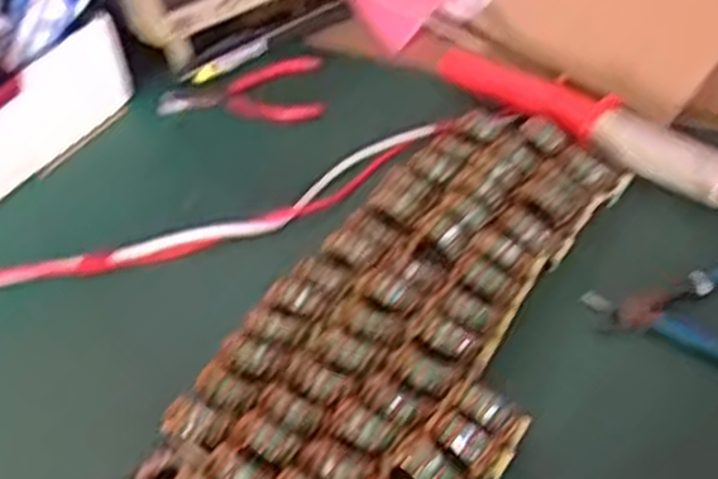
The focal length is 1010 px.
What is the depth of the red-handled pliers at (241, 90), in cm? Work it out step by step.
Edges: (164, 96), (318, 70)
Physical span parallel to the image plane ≈ 12.2 cm
Span in the image = √((318 - 164)² + (96 - 70)²) = 156 px
Depth = focal length × physical span / span in the image = 1010 × 12.2 / 156 = 79.0 cm
